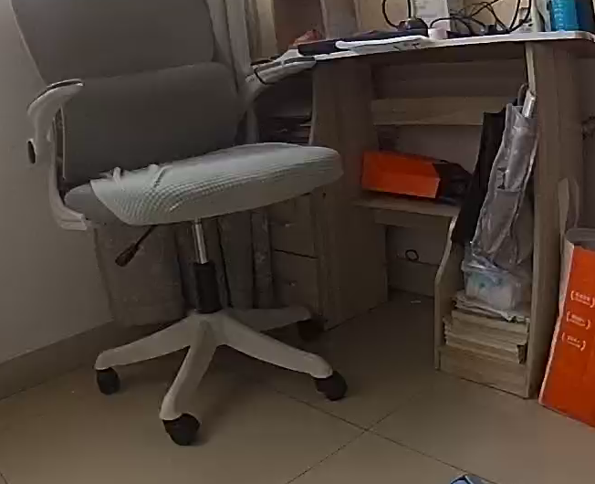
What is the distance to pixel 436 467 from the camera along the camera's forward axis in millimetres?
881

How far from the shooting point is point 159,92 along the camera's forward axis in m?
1.192

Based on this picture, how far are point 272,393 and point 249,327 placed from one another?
5.93 inches

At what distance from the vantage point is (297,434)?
1013 millimetres

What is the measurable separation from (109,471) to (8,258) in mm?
604

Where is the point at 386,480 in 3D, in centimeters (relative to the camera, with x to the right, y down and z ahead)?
(15.5, 38.3, 85.8)

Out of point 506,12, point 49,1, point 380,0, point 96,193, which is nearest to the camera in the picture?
point 96,193

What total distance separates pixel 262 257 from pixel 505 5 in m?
0.908

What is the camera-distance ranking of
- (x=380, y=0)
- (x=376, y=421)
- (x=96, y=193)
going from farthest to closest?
(x=380, y=0) → (x=376, y=421) → (x=96, y=193)

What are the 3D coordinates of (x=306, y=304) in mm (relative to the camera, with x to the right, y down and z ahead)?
(23, 162, 1473)

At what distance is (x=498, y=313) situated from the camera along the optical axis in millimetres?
1104

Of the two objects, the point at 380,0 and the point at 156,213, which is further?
the point at 380,0

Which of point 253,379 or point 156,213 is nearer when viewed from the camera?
point 156,213

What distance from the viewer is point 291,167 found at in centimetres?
101.5

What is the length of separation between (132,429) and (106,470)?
14.3 cm

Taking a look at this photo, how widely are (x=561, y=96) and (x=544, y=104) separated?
4.34 inches

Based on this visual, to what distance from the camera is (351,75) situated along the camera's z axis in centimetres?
144.4

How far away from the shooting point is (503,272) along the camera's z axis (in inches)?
42.40

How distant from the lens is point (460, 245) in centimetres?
115.5

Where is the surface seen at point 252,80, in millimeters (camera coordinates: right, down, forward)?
(-99, -389, 1319)

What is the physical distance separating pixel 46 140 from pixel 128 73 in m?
0.247

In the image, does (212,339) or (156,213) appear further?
(212,339)

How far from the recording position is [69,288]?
1.346 m
